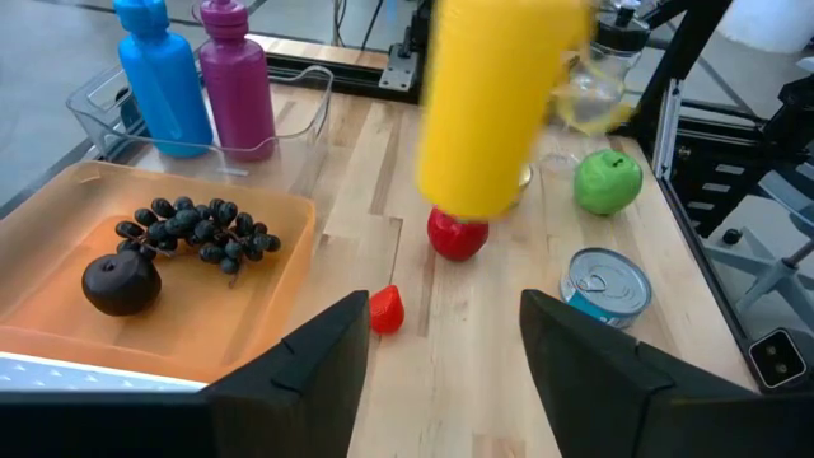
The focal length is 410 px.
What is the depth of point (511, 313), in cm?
42.0
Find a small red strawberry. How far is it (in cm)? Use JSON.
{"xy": [386, 300], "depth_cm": 37.3}
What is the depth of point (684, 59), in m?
0.598
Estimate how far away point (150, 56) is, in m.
0.436
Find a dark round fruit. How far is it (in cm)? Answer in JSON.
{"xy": [120, 277], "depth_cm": 34.4}
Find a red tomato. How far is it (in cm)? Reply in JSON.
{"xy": [459, 237], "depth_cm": 42.4}
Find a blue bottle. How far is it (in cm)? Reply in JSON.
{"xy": [157, 57], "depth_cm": 43.8}
